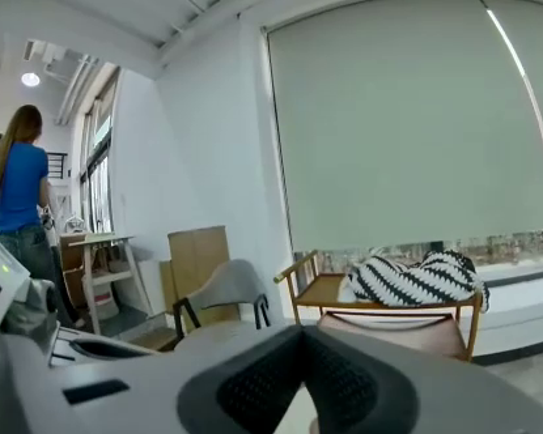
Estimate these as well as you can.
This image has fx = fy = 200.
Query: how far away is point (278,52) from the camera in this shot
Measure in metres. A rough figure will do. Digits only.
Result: 1.39
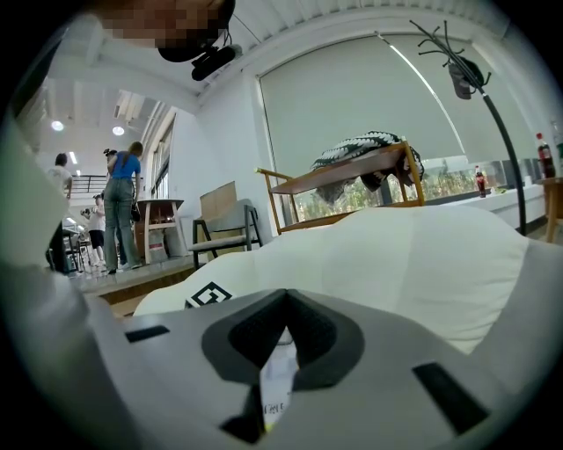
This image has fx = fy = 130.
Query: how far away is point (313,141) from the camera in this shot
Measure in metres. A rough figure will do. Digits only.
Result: 1.13
